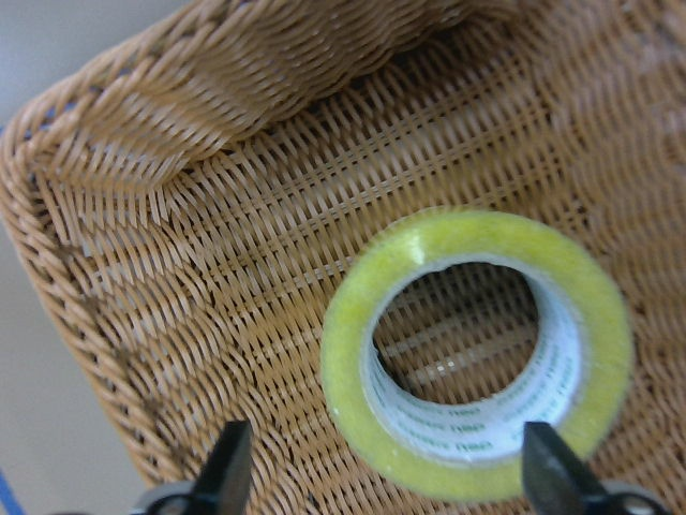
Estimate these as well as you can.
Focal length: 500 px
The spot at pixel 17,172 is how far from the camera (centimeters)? About 17.3 cm.
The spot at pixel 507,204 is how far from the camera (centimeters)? About 22.7 cm.
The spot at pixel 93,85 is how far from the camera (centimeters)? About 16.5 cm.
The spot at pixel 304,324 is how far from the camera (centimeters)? About 24.0 cm.
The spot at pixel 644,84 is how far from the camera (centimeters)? About 17.4 cm.
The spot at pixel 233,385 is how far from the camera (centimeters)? About 23.6 cm.
